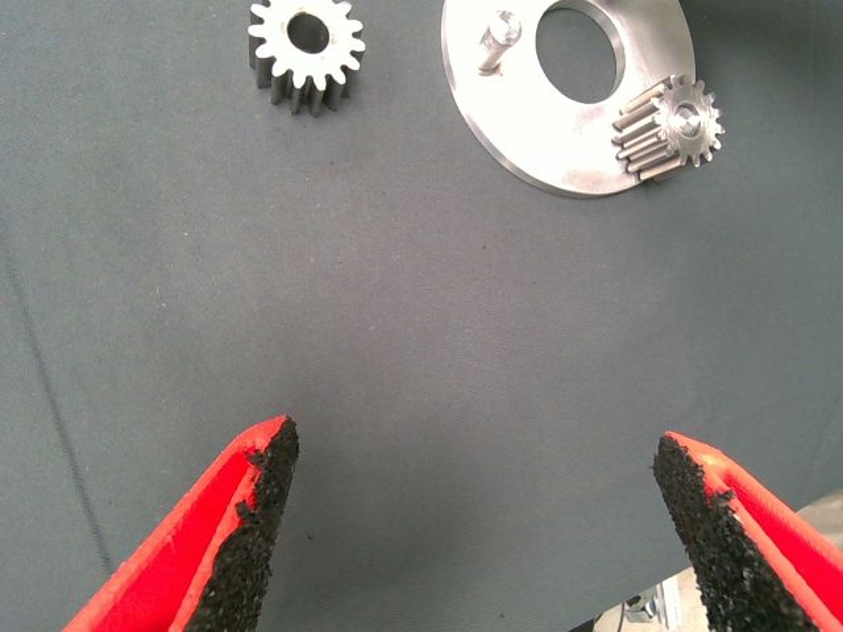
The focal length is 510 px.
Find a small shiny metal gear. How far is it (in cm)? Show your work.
Location: (668, 125)
Edges: (612, 139), (719, 112)
Size in the image = sqrt((719 - 612)^2 + (139 - 112)^2) = 110 px
Physical size ≈ 4.8 cm
Depth = focal length * physical size / size in the image = 510 * 4.8 / 110 = 22.3 cm
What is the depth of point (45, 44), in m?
0.179
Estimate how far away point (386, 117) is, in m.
0.217
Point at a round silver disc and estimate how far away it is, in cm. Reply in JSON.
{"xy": [551, 138], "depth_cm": 23.6}
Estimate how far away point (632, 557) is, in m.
0.250
